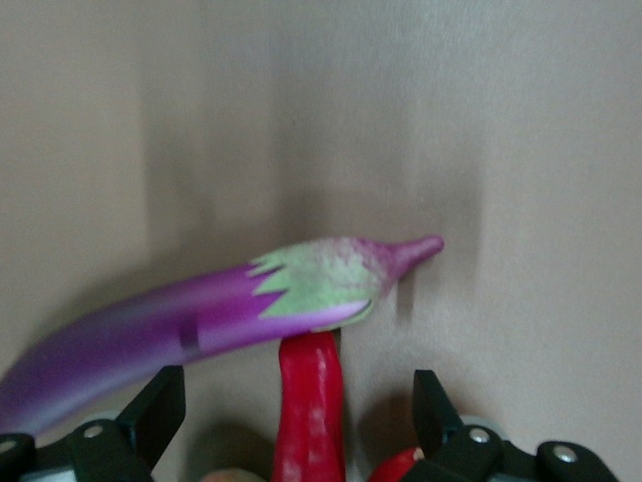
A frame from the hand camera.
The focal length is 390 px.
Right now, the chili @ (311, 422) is 13 mm from the gripper tips.
